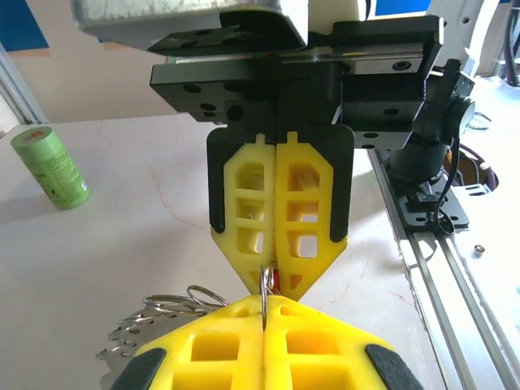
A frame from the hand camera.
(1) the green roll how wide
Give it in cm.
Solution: 4.9cm
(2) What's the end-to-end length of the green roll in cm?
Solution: 11.5cm
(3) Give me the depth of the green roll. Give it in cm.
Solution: 38.5cm
